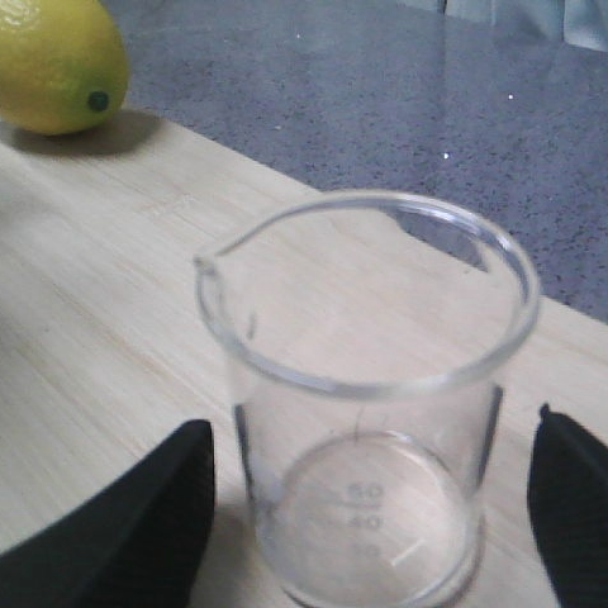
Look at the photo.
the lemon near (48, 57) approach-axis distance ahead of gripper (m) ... 0.15
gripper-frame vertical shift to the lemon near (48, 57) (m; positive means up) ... 0.07
